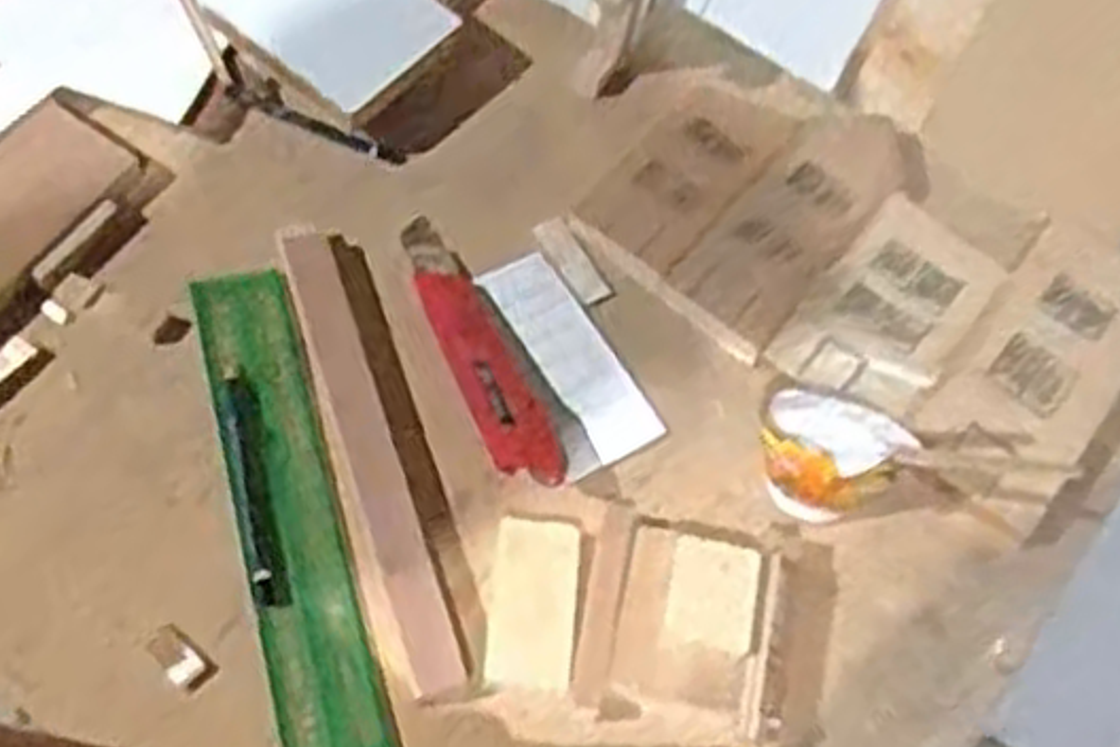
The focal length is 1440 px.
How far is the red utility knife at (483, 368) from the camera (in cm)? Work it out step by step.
Edges: (418, 217), (543, 486)
Actual size across the view ≈ 14.4 cm
Apparent size = √((543 − 418)² + (486 − 217)²) = 297 px
Depth = focal length × actual size ÷ apparent size = 1440 × 14.4 ÷ 297 = 69.8 cm
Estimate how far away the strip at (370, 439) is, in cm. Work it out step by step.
Edges: (285, 233), (441, 702)
Actual size across the view ≈ 23.4 cm
Apparent size = √((441 − 285)² + (702 − 233)²) = 494 px
Depth = focal length × actual size ÷ apparent size = 1440 × 23.4 ÷ 494 = 68.2 cm
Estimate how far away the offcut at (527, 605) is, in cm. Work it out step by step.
Edges: (539, 520), (524, 692)
Actual size across the view ≈ 7.7 cm
Apparent size = √((539 − 524)² + (692 − 520)²) = 173 px
Depth = focal length × actual size ÷ apparent size = 1440 × 7.7 ÷ 173 = 64.1 cm
